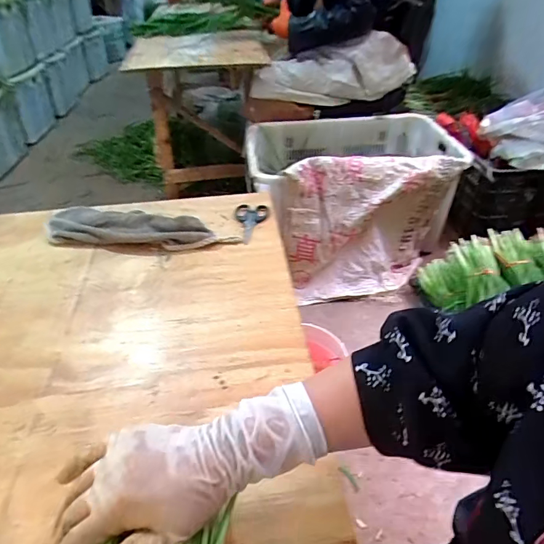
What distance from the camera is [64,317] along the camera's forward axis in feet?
1.905

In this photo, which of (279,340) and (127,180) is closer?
(279,340)

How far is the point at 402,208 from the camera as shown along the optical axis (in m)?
1.380

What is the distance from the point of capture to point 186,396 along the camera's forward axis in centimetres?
47.5

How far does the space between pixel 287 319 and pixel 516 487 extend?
366mm

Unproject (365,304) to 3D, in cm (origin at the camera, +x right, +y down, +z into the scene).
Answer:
(30.4, 10.5, 137.0)

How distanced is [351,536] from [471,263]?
1.066 m

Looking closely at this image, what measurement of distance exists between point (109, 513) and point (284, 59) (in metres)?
1.990

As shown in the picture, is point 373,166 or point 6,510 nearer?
point 6,510

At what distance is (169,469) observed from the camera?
281 mm

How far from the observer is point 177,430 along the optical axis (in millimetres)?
321

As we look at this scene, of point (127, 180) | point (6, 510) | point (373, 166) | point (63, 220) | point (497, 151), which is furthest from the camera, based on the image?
point (127, 180)

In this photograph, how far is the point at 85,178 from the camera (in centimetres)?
217.6

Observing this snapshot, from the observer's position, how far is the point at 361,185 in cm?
132.9

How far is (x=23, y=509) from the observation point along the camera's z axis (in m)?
0.383

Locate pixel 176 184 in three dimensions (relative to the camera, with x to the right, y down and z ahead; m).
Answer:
(-0.452, -0.417, 2.011)

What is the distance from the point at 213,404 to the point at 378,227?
3.451ft

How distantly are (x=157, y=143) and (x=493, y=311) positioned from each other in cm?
181.3

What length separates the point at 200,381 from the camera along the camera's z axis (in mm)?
491

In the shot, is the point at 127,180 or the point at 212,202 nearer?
the point at 212,202

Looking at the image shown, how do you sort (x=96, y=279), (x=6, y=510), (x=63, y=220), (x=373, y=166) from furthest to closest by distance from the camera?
(x=373, y=166) > (x=63, y=220) > (x=96, y=279) > (x=6, y=510)

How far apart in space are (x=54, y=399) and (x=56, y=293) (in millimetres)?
199

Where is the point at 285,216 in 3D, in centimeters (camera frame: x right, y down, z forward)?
(4.0, -16.9, 127.9)
